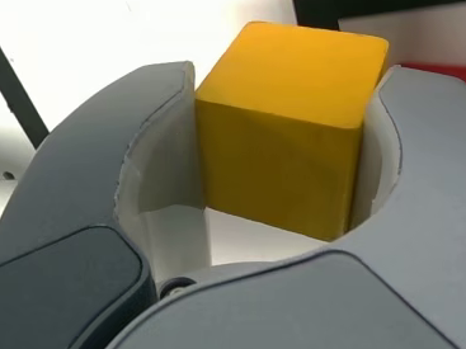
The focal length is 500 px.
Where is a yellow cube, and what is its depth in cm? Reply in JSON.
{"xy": [281, 103], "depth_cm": 10.6}
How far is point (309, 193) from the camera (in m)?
0.109
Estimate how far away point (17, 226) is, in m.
0.077
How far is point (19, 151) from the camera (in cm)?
34.1
